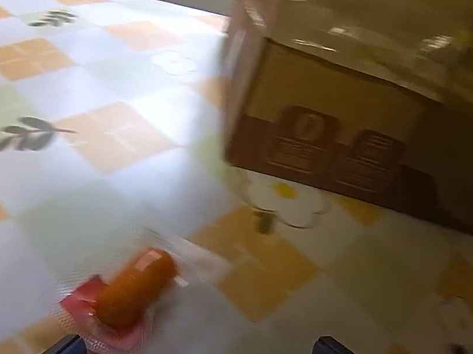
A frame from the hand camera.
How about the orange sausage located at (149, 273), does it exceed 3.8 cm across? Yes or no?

no

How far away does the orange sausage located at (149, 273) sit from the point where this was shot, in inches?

6.7 in

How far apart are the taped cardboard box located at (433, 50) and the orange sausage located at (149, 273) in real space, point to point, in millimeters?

175 mm

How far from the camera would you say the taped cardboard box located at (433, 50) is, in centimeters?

17.9 cm

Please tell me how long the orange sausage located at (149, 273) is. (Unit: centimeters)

3.9 cm

